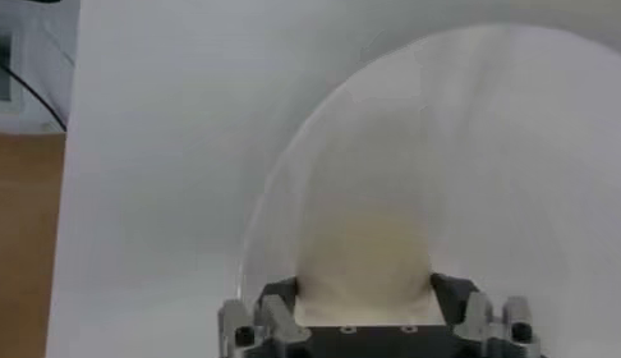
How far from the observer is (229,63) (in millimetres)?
249

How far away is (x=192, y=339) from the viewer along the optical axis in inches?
9.81

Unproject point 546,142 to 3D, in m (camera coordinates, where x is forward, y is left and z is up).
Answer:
(0.249, -0.146, 0.023)

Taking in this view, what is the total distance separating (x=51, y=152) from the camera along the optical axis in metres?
1.009

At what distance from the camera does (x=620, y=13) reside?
257 mm

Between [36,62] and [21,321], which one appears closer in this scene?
[36,62]

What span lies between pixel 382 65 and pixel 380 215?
0.278ft

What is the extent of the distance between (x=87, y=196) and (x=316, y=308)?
0.143 m

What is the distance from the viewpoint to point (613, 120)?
24.5 centimetres

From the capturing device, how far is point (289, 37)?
0.250 meters

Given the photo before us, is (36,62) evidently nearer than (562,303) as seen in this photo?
No

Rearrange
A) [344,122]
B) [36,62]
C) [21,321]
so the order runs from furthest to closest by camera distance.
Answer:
[21,321] → [36,62] → [344,122]

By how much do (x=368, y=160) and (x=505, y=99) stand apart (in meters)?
0.091

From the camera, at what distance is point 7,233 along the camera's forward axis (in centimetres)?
101.6

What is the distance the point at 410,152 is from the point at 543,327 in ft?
0.467

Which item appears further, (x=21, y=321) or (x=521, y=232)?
(x=21, y=321)

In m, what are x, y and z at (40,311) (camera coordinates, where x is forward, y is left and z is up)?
(1.025, 0.617, -0.304)

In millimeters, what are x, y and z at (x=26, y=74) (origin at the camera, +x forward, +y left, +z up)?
(789, 492, 181)

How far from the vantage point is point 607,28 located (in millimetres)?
257

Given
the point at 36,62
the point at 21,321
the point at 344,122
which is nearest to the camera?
the point at 344,122

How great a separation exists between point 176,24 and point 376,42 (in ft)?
0.376

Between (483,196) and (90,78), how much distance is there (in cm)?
23.6

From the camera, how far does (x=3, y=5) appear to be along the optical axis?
2.507ft
